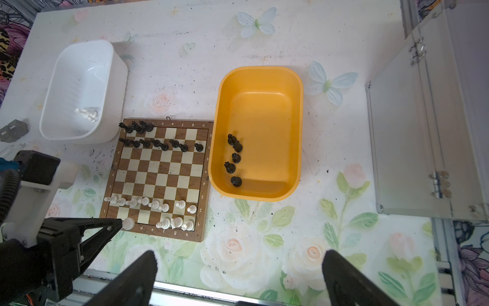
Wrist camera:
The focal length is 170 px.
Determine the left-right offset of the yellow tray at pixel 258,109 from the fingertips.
Right 1.9 in
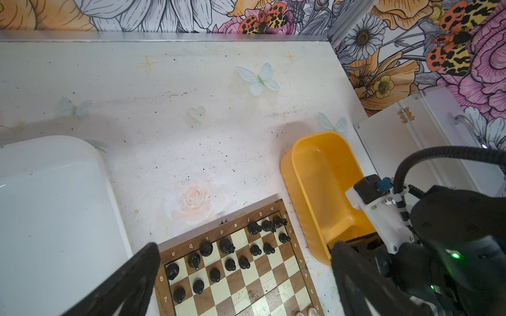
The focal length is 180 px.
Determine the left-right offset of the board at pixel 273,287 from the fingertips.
Right 1.8 in
